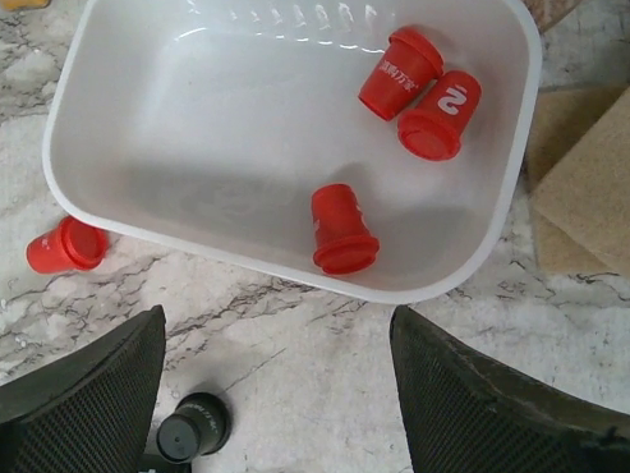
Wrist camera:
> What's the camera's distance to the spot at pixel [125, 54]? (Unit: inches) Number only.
12.3
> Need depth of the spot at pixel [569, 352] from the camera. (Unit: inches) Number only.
10.5
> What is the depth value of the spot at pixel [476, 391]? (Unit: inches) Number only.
3.4
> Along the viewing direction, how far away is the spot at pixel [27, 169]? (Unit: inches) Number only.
13.8
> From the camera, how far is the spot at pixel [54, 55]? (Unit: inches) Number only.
14.3
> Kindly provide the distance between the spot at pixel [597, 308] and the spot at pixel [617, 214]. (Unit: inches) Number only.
2.1
